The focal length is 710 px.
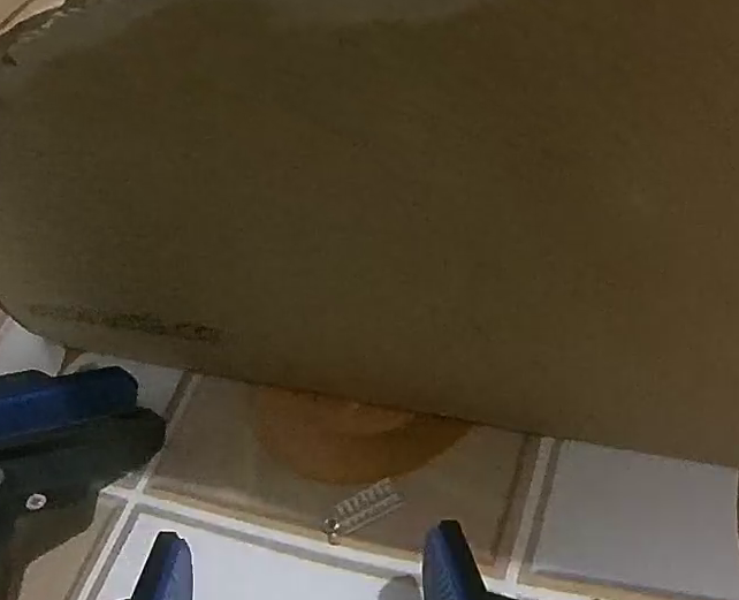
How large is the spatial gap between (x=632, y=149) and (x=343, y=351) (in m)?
0.08

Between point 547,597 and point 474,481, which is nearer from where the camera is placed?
point 547,597

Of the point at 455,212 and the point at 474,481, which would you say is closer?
the point at 455,212

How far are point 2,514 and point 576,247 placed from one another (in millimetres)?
125

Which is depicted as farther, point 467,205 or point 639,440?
point 639,440

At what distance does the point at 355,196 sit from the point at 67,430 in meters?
0.10

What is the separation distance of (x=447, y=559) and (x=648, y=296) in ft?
0.17

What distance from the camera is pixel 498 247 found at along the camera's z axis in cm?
10.6

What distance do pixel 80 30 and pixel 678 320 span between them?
0.333 ft

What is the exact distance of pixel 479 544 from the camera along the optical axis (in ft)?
0.45

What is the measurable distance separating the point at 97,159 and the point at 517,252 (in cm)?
7.5

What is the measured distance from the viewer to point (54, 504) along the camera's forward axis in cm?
14.7

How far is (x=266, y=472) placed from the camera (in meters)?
0.16

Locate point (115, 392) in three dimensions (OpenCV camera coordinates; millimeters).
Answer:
(-66, 24, 176)

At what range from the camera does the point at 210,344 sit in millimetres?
169

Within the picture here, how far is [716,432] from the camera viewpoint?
4.80 inches

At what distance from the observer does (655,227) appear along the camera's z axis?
9.1 centimetres

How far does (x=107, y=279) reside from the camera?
0.523ft

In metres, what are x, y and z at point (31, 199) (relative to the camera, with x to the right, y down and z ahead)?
(-0.073, -0.023, 0.141)

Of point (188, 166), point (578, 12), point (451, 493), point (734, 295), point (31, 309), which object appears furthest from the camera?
point (31, 309)

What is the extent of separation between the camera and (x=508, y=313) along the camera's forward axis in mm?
118

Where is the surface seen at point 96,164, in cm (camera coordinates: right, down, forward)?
(-5.0, -2.6, 12.2)

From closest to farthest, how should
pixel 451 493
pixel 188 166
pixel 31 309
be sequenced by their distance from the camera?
pixel 188 166
pixel 451 493
pixel 31 309
